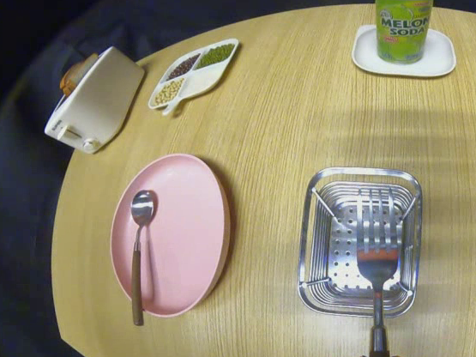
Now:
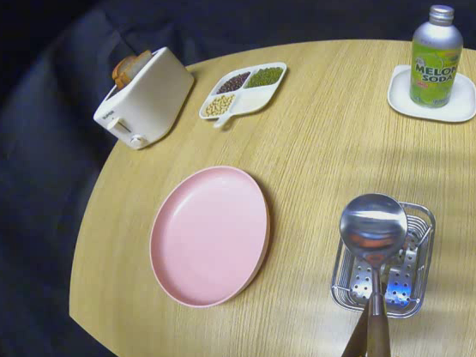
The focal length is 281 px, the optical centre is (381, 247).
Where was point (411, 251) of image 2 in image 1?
[395, 225]
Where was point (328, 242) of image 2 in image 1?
[298, 222]
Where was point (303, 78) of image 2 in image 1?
[257, 50]
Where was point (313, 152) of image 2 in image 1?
[271, 123]
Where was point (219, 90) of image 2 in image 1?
[168, 77]
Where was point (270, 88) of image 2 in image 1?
[221, 65]
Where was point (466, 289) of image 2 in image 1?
[464, 263]
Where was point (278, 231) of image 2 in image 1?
[240, 217]
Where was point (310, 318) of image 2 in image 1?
[289, 313]
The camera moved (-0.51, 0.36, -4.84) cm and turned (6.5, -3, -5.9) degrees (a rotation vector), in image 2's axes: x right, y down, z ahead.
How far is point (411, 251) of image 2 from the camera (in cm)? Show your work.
Match in image 1: (395, 225)
Lens distortion: small
With the camera's turn undone = (395, 225) rotated by (-6.5, 3, 5.9) degrees = (410, 259)
Disparity in y = 259 − 251 = 8 px, too small to triangulate
Depth ≈ 30.3 cm
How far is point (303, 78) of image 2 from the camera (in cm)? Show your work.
Match in image 1: (257, 50)
Lens distortion: too large to triangulate
Depth ≈ 40.4 cm
